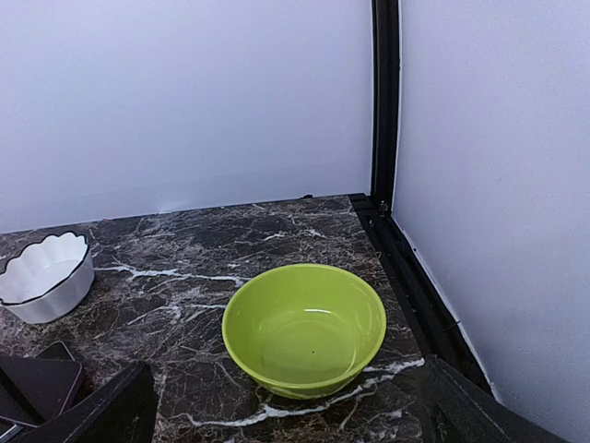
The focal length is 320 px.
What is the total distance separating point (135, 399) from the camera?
0.081 metres

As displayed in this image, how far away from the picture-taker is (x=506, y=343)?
210 millimetres

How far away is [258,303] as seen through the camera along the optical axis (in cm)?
24.5

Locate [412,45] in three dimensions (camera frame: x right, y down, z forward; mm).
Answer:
(162, -227, 342)

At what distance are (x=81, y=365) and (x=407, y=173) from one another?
0.447 meters

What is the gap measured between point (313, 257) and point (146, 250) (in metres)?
0.215

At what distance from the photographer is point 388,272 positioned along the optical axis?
0.321 meters

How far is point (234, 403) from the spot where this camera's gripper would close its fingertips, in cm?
14.2

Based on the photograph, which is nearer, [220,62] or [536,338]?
[536,338]

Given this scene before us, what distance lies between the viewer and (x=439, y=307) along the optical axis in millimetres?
310

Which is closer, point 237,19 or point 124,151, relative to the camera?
point 237,19

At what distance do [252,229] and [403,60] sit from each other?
0.311 meters

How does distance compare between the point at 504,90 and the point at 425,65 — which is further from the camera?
the point at 425,65

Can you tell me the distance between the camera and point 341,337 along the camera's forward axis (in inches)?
9.28

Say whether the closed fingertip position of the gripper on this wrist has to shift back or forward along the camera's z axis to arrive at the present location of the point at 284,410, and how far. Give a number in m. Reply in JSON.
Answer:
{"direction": "forward", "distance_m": 0.104}

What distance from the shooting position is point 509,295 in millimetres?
213

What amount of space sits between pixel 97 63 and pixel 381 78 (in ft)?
1.369

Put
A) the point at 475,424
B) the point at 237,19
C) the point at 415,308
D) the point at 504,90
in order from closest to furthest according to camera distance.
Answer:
the point at 475,424 < the point at 504,90 < the point at 415,308 < the point at 237,19

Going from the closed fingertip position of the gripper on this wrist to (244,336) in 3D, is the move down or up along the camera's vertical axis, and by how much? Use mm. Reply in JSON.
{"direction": "down", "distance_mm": 33}

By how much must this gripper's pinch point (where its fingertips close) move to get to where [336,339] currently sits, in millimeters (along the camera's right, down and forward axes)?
(39, 40, 143)

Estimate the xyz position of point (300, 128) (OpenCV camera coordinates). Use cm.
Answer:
(2.0, -13.8, 45.2)

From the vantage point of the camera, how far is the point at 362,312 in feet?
0.746

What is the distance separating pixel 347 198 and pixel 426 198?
0.123 metres

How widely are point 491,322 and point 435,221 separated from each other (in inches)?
5.88

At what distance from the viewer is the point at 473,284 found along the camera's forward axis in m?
0.271

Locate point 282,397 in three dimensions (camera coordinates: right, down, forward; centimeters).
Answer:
(-0.3, 12.8, 20.8)

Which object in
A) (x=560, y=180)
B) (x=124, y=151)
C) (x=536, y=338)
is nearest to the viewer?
(x=560, y=180)
